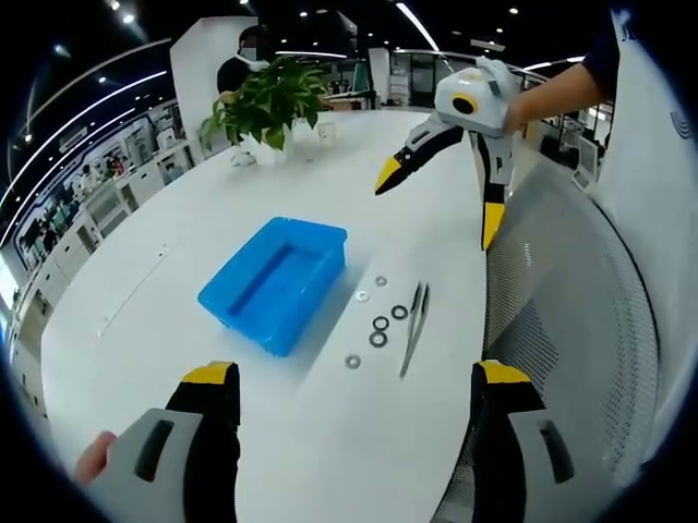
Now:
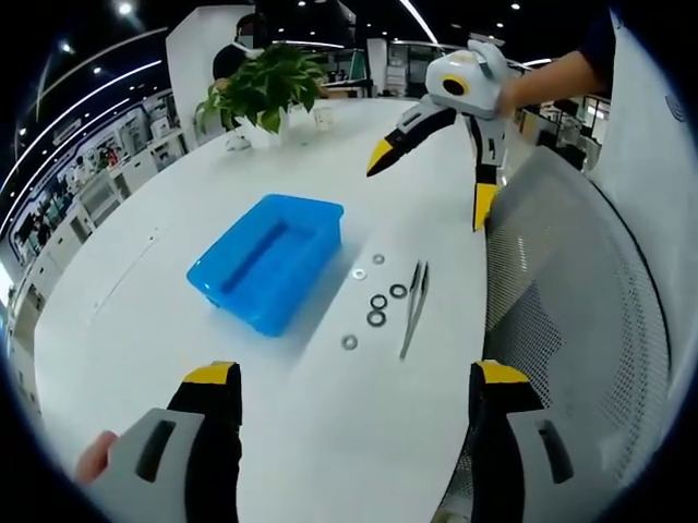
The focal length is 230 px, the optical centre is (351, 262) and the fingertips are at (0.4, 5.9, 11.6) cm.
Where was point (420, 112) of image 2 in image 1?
[428, 130]
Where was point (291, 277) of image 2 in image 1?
[298, 299]
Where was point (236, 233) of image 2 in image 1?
[244, 256]
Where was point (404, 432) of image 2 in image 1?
[403, 442]
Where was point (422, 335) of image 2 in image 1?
[421, 353]
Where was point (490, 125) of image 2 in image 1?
[497, 144]
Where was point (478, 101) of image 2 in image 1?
[486, 120]
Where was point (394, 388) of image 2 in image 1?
[394, 403]
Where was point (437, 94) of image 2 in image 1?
[446, 112]
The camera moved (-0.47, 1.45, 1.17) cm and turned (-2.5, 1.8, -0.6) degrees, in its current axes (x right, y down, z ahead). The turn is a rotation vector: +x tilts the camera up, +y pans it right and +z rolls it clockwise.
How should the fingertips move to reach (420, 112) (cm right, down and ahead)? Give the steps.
Same point in image 1: (428, 130)
Lens distortion: too large to triangulate
Estimated depth ≈ 22.1 cm
Right of the camera ≈ 8.1 cm
Down from the camera ≈ -17.7 cm
From the fingertips = (right, down, depth) - fingertips = (8.1, -17.7, 22.1) - (0.4, 5.9, 11.6) = (7.7, -23.6, 10.5) cm
Is that point where the fingertips would close? no
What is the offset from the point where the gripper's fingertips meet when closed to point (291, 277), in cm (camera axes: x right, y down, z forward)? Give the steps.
Same point in image 1: (298, 299)
Lens distortion: too large to triangulate
Estimated depth ≈ 20.4 cm
Right of the camera ≈ -5.5 cm
Down from the camera ≈ 1.3 cm
From the fingertips = (right, down, depth) - fingertips = (-5.5, 1.3, 20.4) - (0.4, 5.9, 11.6) = (-5.9, -4.6, 8.8) cm
Is that point where the fingertips would close? no
